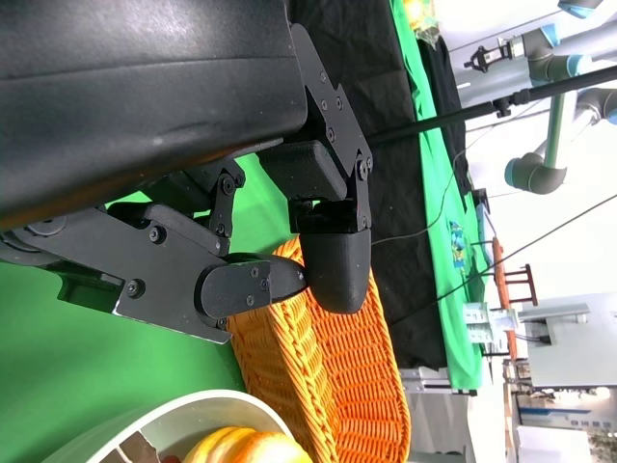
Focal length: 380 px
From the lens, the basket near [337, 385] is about 469 millimetres away.
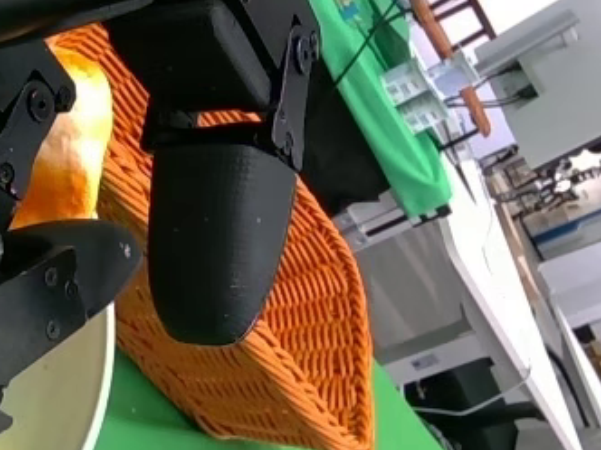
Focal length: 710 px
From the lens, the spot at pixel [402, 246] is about 1318 millimetres away.
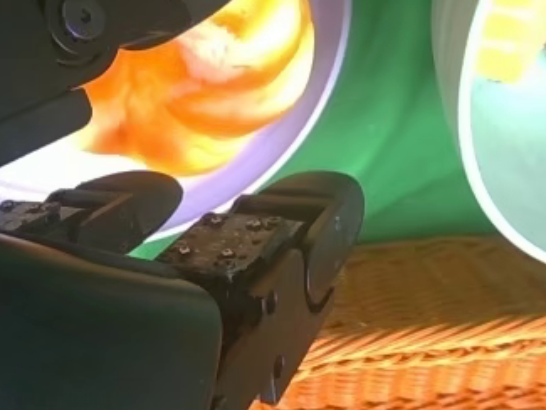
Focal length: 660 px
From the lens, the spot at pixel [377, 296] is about 293 millimetres away.
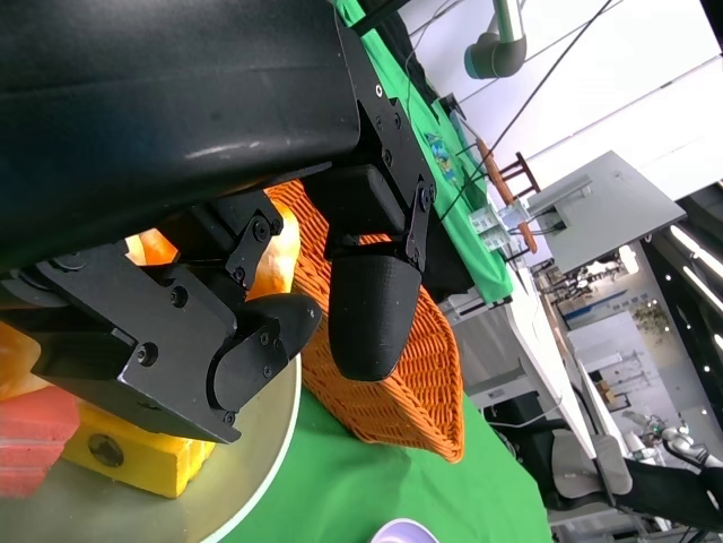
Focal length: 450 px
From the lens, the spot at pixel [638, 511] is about 1734 millimetres away.
